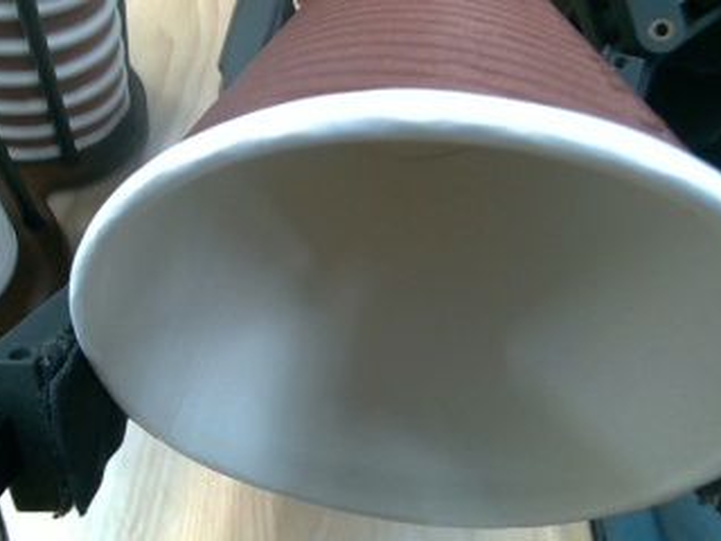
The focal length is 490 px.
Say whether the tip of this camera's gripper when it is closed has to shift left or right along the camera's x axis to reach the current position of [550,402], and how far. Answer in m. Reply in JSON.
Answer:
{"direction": "right", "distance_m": 0.035}

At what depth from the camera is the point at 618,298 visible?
0.271ft

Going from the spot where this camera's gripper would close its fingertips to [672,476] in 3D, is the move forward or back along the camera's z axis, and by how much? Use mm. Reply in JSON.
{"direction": "back", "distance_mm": 38}

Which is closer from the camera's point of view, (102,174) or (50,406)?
(50,406)

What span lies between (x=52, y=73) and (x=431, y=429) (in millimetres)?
189

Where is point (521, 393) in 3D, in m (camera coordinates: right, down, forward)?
(0.031, 0.023, 0.096)

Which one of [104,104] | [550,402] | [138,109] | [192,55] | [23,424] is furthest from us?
[192,55]

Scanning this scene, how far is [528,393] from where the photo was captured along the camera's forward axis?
0.096 meters

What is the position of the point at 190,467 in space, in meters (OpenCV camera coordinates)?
(-0.065, 0.075, 0.180)

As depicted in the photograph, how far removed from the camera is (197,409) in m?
0.088

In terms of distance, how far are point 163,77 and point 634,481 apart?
29.3 cm

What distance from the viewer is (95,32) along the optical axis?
18.7 centimetres

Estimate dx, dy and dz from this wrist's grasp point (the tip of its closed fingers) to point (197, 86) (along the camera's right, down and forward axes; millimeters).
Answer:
(-97, -116, 168)

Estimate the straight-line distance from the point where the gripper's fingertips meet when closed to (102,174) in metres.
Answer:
0.181

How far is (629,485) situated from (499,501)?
0.023m

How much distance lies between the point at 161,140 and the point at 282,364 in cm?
20.0

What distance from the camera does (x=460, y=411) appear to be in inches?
3.97

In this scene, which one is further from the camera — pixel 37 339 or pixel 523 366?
pixel 523 366

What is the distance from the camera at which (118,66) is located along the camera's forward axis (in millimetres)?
214

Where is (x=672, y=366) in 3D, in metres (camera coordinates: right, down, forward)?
(0.045, 0.014, 0.075)

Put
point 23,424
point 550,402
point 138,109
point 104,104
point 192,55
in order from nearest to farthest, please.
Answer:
point 23,424 → point 550,402 → point 104,104 → point 138,109 → point 192,55

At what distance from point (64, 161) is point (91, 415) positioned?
0.188 m

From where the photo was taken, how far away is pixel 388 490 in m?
0.098

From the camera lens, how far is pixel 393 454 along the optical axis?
3.97 inches

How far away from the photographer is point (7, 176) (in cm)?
17.0

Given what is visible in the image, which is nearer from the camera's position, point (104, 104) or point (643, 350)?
point (643, 350)
